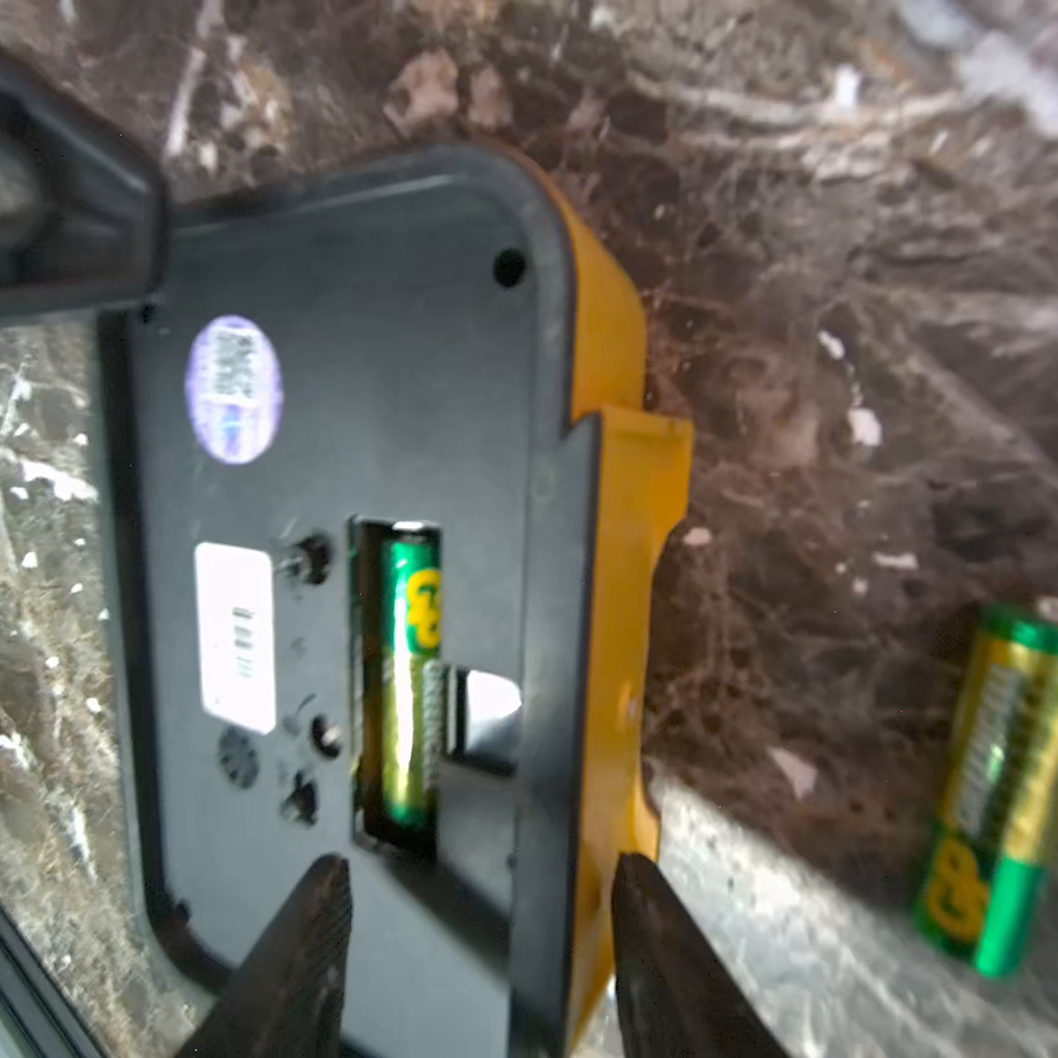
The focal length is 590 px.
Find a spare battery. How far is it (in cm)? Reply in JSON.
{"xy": [1010, 788], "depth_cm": 7.9}
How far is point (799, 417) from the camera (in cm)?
9.5
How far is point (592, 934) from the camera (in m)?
0.085
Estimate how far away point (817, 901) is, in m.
0.104
